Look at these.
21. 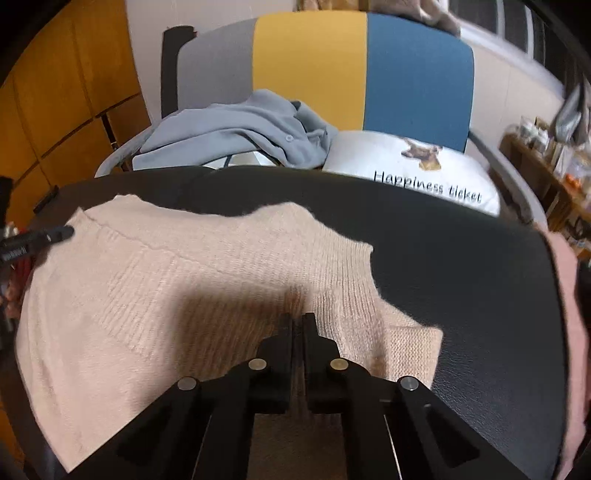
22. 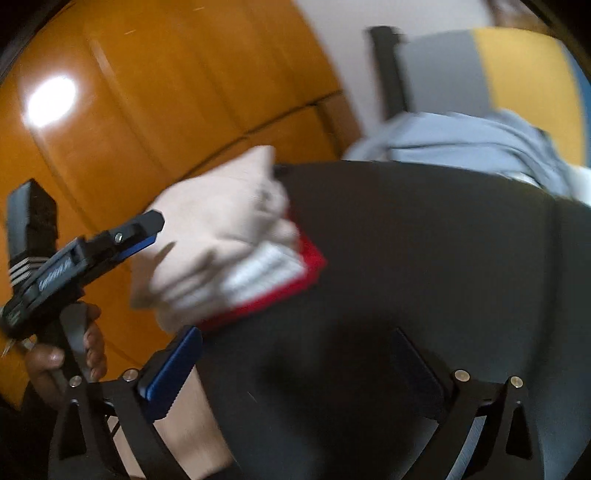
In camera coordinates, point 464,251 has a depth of 190 millimetres.
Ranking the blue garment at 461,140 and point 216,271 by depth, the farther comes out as the blue garment at 461,140.
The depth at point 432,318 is 165 millimetres.
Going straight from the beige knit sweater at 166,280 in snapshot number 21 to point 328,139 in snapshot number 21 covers 603 millimetres.
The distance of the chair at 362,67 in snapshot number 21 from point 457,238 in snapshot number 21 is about 629 millimetres.
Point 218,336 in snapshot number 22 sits 266 millimetres from the camera.
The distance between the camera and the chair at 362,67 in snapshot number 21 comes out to 486 millimetres.
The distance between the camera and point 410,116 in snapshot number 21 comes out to 544 millimetres.
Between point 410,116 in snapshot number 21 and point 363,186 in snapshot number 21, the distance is 540 millimetres.
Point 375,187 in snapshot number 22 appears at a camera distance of 362 millimetres.
